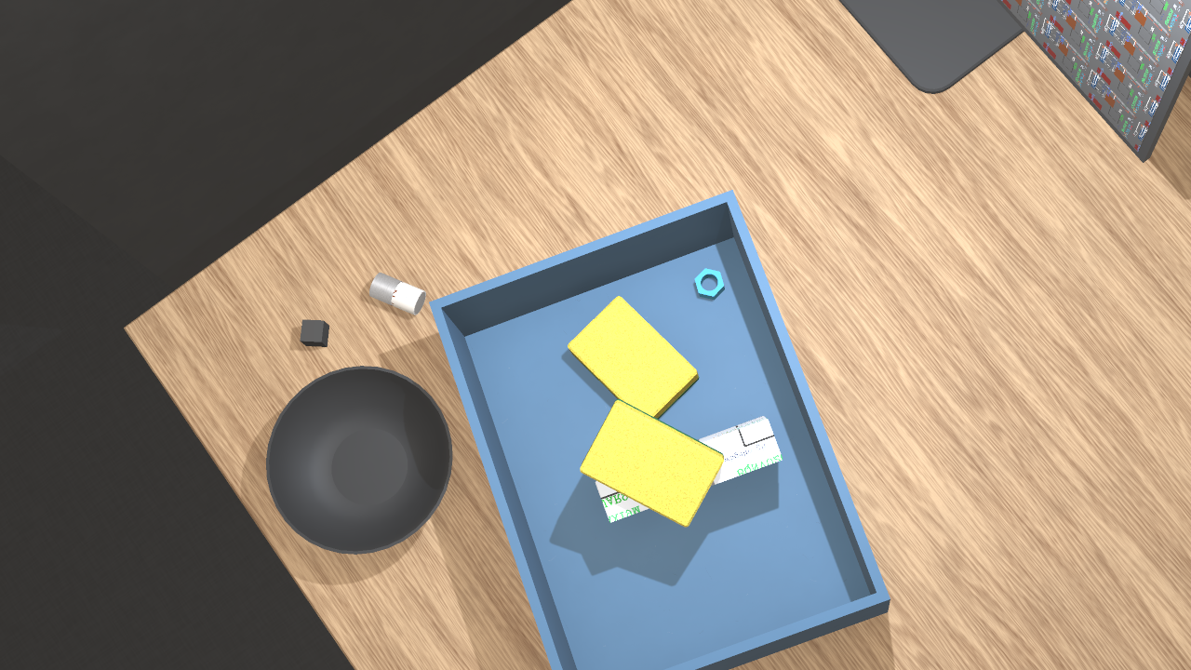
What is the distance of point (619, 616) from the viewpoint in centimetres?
185.8

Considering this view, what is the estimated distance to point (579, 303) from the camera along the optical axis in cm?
193.4

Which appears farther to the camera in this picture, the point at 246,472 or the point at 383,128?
the point at 383,128

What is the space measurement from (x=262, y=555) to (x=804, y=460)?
1244 mm

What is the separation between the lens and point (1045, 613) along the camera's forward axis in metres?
1.813

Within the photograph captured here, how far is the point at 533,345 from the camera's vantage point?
1.930 m

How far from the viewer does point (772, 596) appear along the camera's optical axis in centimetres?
184.5

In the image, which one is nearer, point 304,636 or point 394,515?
point 394,515

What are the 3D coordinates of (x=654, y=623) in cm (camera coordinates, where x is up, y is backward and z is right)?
(-27.0, -185.3, 5.5)

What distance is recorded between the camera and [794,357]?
177.5 cm

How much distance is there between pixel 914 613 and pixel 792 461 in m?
0.181

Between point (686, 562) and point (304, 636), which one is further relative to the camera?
point (304, 636)

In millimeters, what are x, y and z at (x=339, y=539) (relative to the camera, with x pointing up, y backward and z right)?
(-195, -1884, -245)

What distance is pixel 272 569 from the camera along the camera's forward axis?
9.454 feet

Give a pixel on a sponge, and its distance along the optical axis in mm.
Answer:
(633, 359), 1885 mm

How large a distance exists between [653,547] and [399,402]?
285 millimetres

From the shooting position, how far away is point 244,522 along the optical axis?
290.3cm

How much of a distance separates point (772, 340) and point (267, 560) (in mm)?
1224

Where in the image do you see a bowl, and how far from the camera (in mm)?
[359, 460], 1924 mm
